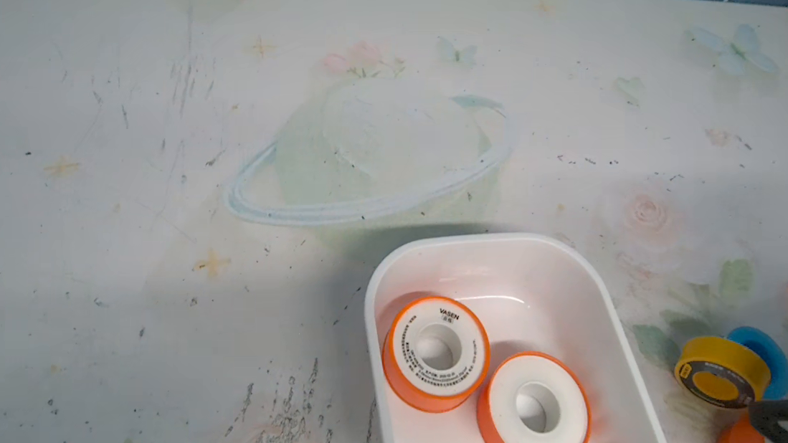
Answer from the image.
- width of the printed orange roll located at (434,355) in scene (m): 0.070
- the printed orange roll located at (434,355) distance from lens (m): 0.338
